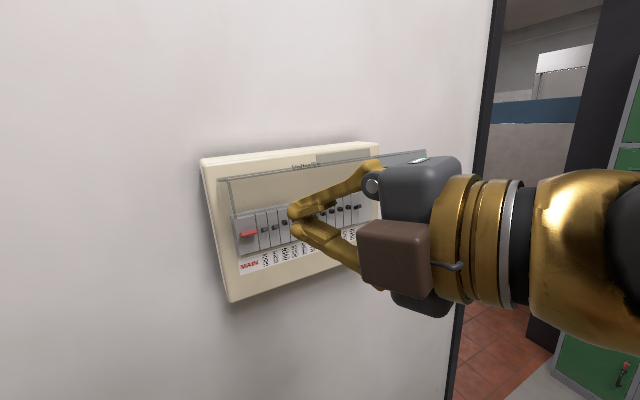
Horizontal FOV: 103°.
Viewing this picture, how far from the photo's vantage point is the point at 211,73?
0.402m

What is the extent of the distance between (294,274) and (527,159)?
217.2 cm

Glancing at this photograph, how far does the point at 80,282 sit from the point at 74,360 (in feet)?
0.447

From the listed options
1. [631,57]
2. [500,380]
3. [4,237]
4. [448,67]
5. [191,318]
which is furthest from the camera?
[500,380]

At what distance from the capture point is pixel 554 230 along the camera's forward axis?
9.7 cm

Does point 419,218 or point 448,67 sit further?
point 448,67

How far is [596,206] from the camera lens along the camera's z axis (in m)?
0.098

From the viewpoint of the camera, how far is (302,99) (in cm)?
48.0

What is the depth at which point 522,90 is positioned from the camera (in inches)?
204.77

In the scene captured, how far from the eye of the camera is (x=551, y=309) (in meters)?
0.097

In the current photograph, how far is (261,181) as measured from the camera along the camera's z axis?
0.406 metres

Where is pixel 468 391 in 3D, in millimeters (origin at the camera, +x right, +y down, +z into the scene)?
(853, 1100, 1475)

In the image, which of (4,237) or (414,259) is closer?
(414,259)

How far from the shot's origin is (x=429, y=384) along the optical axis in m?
0.981

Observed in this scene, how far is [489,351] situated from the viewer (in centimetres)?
171.0

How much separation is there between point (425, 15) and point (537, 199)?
24.66 inches

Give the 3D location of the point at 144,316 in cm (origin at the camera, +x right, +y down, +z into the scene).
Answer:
(-30.3, 20.1, 44.3)

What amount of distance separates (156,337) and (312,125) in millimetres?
483

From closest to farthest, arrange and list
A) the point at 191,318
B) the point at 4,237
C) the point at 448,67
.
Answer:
the point at 4,237 < the point at 191,318 < the point at 448,67

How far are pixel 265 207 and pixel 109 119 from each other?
0.247 meters

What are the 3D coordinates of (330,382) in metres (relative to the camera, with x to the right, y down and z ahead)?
(0.029, 0.505, 0.711)

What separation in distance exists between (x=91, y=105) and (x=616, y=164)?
1.794 meters

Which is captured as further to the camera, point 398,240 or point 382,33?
point 382,33
